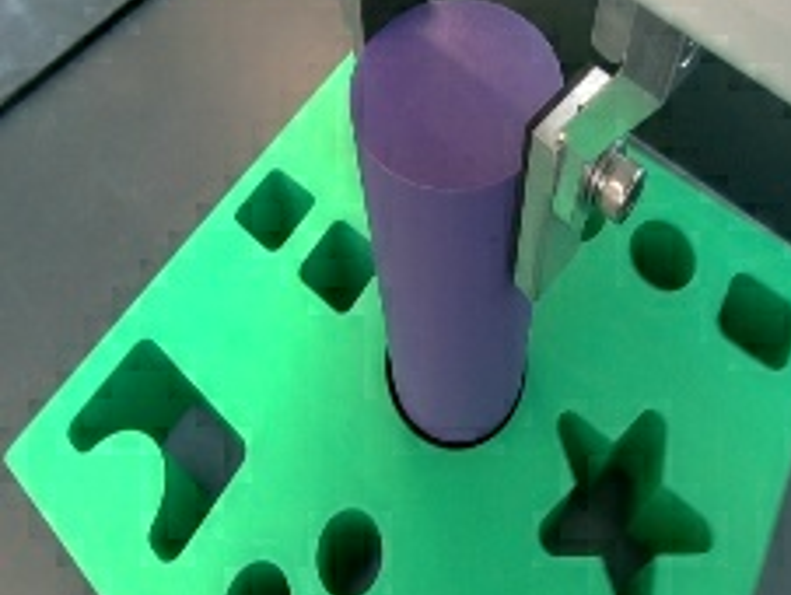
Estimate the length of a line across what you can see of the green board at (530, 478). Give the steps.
True size ≈ 24.6 cm
Opposite edges: (99, 343), (763, 552)
Size in pixels = √((763 - 99)² + (552 - 343)²) = 696 px
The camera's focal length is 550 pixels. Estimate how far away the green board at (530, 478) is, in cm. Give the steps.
Distance from the camera = focal length × true size / size in pixels = 550 × 24.6 / 696 = 19.4 cm
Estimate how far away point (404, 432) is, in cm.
19.5
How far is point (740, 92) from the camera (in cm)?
26.4
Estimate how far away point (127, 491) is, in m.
0.189
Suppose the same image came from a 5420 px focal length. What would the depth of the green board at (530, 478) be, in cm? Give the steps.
Distance from the camera = focal length × true size / size in pixels = 5420 × 24.6 / 696 = 191.6 cm
